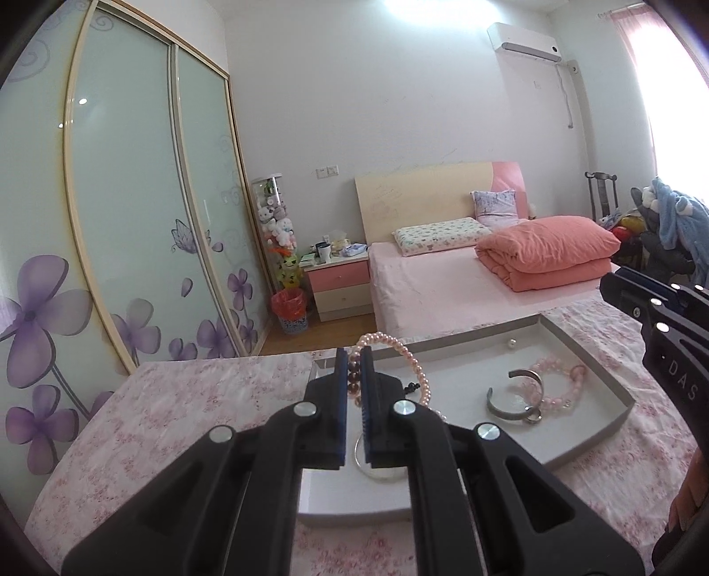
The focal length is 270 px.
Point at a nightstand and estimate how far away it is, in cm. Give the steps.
Position in the image: (338, 282)
Endpoints: (334, 256), (345, 317)
Apparent size = √((345 - 334)² + (317 - 256)²) = 62 px
Physical size ≈ 46.4 cm
Distance from the camera = focal length · physical size / apparent size = 270 · 46.4 / 62 = 202.1 cm
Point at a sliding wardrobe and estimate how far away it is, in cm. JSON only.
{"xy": [131, 258], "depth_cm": 81.9}
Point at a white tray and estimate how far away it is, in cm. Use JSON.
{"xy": [461, 364], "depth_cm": 31.4}
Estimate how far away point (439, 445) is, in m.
0.06
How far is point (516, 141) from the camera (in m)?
1.87
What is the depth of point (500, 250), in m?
1.17
